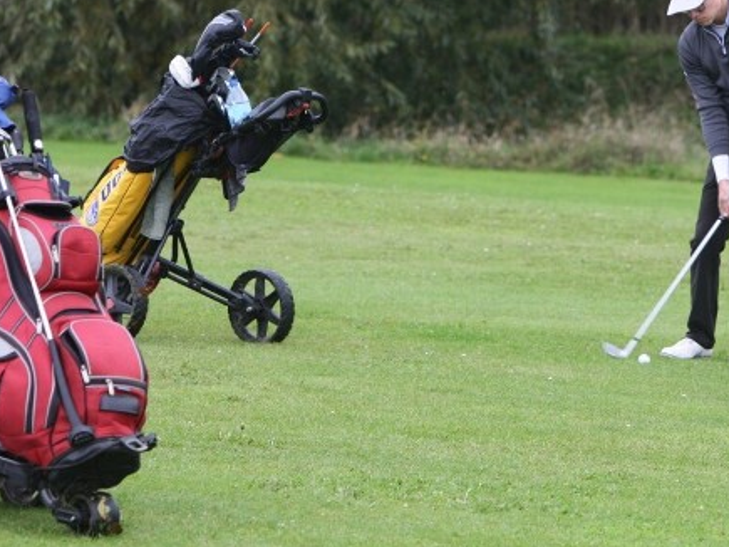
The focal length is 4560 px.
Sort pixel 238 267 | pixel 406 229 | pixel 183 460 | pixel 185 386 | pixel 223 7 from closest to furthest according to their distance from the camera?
1. pixel 183 460
2. pixel 185 386
3. pixel 238 267
4. pixel 406 229
5. pixel 223 7

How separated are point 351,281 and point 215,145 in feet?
24.8

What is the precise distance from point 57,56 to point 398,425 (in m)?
46.9

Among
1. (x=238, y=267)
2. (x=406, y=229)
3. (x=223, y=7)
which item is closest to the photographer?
(x=238, y=267)

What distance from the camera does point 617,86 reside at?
2971 inches

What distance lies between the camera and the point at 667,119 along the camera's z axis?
69457 mm

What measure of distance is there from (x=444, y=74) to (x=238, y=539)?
191ft

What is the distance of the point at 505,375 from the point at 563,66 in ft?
175

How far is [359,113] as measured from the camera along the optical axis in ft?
225

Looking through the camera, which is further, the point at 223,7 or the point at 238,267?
the point at 223,7

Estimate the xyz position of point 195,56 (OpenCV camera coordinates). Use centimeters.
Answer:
(-84, -108, 2275)

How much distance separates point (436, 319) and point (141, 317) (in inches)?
151

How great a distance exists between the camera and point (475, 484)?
16363 millimetres

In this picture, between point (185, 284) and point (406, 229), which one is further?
point (406, 229)

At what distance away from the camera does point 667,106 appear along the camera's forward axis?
73386 mm

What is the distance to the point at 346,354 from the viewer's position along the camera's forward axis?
2340 centimetres

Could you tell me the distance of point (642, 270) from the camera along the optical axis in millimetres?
33621

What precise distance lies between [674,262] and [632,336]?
8.23m

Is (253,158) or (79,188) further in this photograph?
(79,188)

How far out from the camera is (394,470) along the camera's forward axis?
16.8 meters

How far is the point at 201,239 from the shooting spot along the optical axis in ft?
114

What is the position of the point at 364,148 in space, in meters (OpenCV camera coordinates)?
(0.00, -1.57, 57.34)

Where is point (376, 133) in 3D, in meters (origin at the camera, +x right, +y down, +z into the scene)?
(0.17, -2.00, 65.31)
